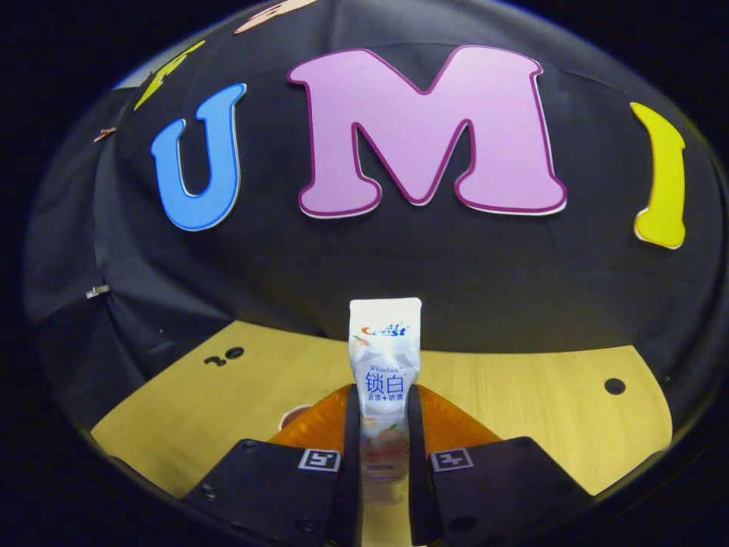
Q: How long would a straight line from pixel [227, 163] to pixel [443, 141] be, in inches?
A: roughly 13.2 in
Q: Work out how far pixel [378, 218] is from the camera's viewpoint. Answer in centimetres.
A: roughly 32.6 cm
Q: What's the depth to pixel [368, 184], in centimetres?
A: roughly 29.6 cm
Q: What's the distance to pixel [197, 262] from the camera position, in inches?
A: roughly 20.2 in
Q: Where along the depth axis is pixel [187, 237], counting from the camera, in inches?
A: roughly 18.3 in
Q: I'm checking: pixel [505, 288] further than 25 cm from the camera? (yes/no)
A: yes
